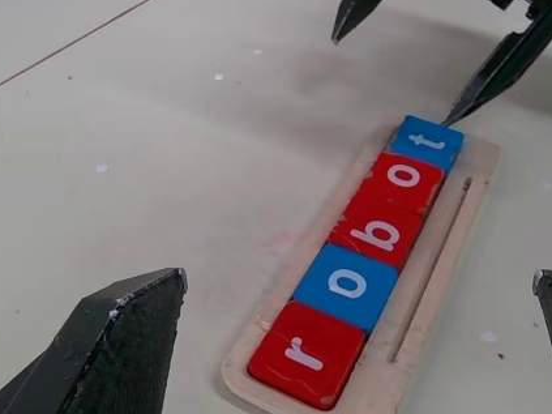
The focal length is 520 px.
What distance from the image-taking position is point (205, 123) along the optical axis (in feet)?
0.88

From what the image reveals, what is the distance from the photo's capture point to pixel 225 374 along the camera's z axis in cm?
17.1

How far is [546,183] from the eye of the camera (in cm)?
24.1

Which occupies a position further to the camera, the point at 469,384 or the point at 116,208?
the point at 116,208

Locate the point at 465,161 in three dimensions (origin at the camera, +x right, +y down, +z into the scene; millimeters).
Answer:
(93, -23, 249)

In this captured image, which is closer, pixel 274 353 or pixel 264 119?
pixel 274 353

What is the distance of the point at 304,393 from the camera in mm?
164

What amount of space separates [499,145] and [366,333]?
14.1 cm

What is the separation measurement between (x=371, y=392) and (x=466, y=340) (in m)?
0.04

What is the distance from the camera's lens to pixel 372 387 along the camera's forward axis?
166 millimetres

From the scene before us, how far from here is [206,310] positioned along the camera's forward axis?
0.19m

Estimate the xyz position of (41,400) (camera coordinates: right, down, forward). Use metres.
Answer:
(-0.028, 0.023, 0.060)

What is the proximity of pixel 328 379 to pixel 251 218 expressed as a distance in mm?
82

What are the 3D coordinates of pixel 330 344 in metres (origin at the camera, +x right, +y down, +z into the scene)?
(0.019, 0.048, 0.175)

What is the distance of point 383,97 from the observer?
0.29m

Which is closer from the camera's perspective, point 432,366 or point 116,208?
point 432,366

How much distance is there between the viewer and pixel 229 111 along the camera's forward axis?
27.6 centimetres

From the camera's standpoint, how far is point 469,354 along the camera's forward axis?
178 millimetres

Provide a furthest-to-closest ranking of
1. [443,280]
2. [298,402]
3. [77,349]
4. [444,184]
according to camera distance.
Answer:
[444,184], [443,280], [298,402], [77,349]

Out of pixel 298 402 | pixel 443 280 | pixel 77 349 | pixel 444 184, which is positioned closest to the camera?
pixel 77 349

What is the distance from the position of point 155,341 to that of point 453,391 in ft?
0.40

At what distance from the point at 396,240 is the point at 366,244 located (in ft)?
0.04

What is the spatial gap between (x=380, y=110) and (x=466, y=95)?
0.163ft
